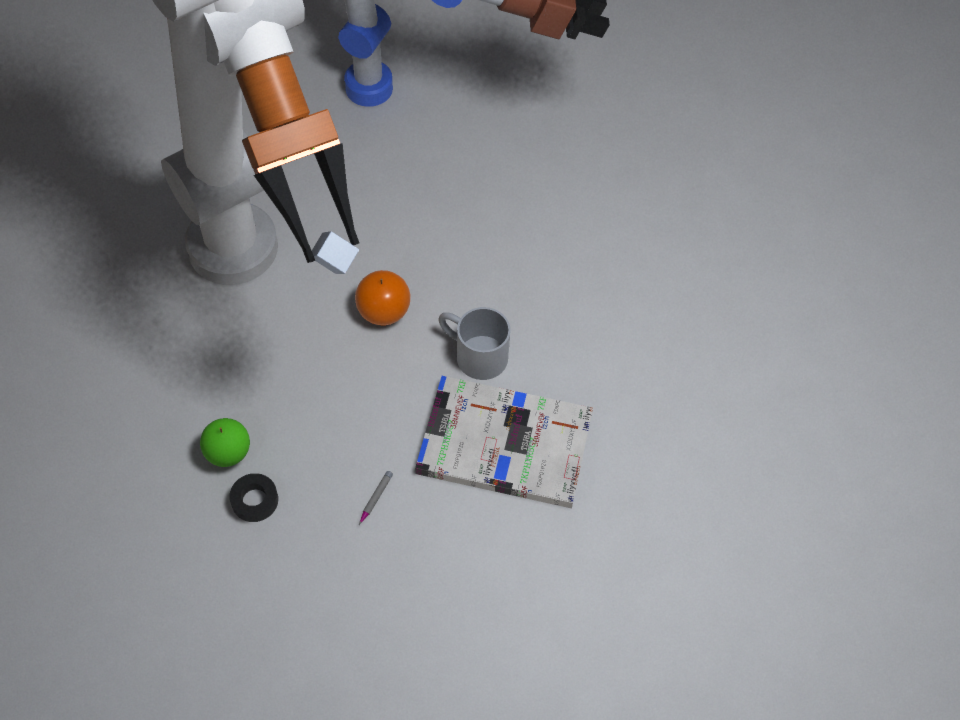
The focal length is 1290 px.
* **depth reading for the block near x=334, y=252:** 4.8ft
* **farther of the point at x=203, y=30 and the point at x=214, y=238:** The point at x=214, y=238
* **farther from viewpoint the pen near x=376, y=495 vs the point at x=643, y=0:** The point at x=643, y=0
